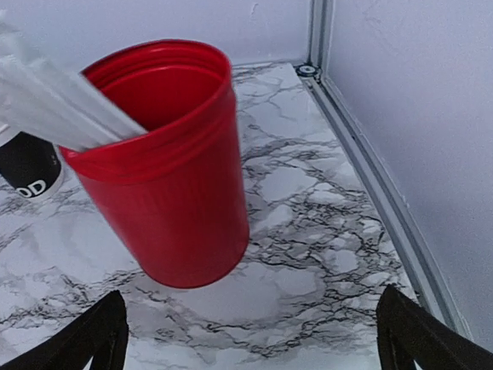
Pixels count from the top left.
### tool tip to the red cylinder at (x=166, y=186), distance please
7 centimetres.

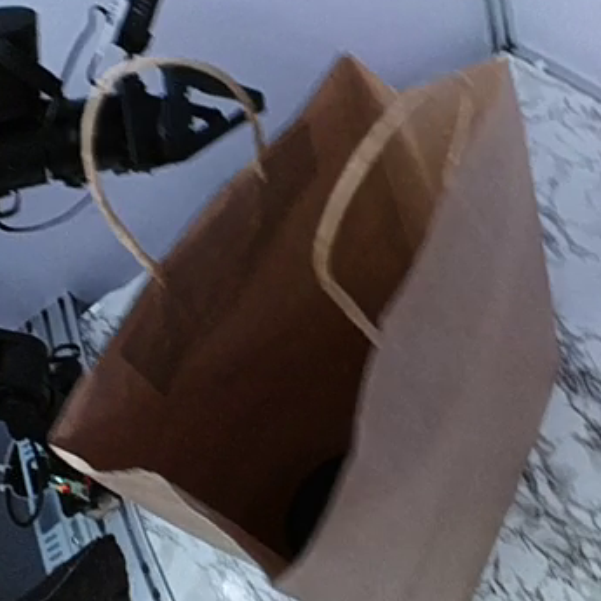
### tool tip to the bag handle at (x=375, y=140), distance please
25 centimetres.

